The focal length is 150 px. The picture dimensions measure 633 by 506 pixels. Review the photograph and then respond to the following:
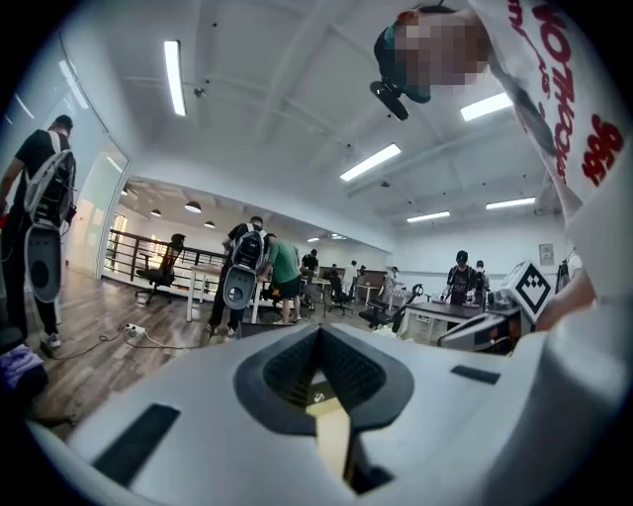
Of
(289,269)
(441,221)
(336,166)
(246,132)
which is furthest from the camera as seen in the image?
(441,221)

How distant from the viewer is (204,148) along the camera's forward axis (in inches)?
91.74

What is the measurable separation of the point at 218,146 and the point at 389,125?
3.46 meters

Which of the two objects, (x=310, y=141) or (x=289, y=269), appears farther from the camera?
(x=310, y=141)

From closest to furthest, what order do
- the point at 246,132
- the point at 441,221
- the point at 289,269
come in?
1. the point at 289,269
2. the point at 246,132
3. the point at 441,221

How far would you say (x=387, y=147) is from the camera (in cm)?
172.9

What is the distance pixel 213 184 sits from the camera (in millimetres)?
2481

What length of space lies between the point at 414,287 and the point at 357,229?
2.86 metres

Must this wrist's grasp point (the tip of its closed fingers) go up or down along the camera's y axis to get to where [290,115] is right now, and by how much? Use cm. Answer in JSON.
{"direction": "up", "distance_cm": 265.9}

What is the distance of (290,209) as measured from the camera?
3346 millimetres

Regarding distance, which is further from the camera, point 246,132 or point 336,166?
point 336,166

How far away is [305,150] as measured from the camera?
309.9cm

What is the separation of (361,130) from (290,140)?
156.1 centimetres

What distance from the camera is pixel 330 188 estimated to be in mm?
3977

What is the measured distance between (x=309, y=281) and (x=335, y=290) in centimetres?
68.9

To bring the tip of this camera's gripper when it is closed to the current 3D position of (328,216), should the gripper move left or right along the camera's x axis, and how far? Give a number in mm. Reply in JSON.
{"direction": "right", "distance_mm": 304}

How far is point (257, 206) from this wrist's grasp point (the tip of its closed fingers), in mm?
3289

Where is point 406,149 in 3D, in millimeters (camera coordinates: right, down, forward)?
(1809, -2106, 2419)

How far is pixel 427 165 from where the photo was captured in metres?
2.42

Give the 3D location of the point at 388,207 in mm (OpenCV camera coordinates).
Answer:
(2372, -1532, 4598)

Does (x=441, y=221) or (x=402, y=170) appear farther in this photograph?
(x=441, y=221)

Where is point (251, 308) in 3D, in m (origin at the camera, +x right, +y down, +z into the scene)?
(-1.269, 1.092, 2.662)

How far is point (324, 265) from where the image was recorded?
565.8 cm

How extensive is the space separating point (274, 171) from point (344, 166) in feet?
5.61

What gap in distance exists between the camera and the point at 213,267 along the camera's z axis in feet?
6.51

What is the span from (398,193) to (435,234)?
211.9 centimetres

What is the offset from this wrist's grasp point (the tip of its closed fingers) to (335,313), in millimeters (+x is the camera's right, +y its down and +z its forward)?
(431, 1392, 3251)
